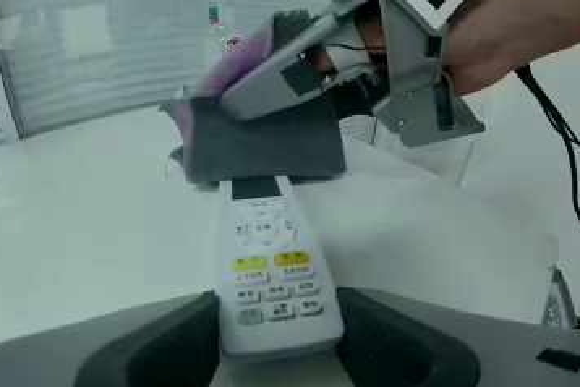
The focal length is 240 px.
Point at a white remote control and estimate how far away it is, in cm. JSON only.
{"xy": [279, 282], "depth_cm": 9.5}
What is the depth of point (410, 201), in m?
0.19
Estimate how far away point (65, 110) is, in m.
0.40
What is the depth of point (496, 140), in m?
0.52
